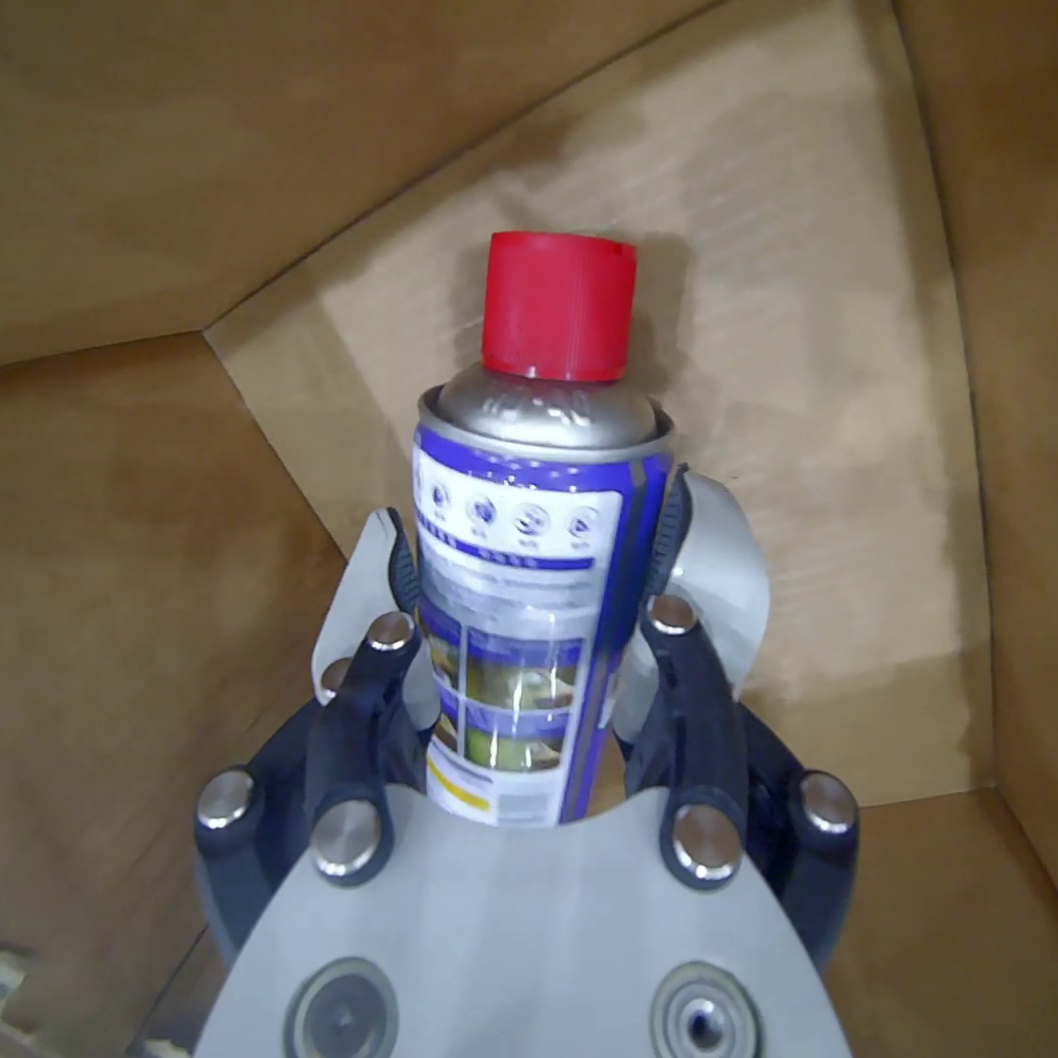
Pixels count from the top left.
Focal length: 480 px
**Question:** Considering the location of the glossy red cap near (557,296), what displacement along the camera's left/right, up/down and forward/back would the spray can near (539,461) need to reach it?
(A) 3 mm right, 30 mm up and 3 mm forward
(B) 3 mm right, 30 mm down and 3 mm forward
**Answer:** (A)

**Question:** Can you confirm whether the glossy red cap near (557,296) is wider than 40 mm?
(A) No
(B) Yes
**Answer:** (A)

